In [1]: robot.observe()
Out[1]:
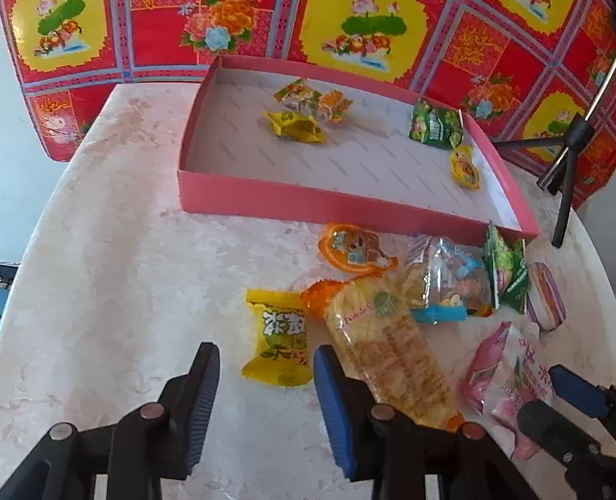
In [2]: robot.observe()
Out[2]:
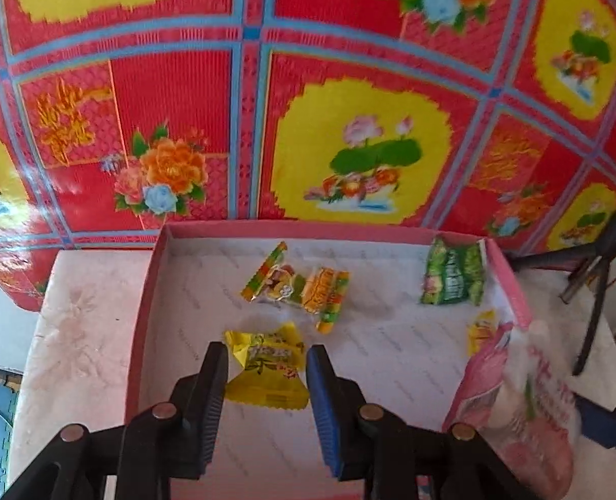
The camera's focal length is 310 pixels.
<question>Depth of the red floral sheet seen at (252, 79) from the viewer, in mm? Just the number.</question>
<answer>140</answer>
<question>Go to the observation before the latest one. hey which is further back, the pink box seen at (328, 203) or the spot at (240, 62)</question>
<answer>spot at (240, 62)</answer>
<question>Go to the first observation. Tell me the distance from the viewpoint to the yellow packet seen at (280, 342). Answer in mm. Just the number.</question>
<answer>127</answer>
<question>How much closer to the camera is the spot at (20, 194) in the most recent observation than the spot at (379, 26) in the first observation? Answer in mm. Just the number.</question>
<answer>75</answer>
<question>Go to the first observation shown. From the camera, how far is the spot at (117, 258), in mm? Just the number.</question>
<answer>143</answer>
